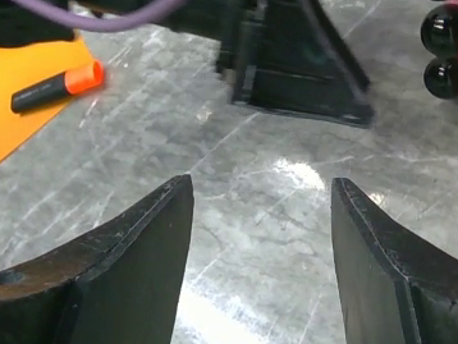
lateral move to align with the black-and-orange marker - 197 mm to the left
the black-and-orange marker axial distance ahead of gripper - 258 mm
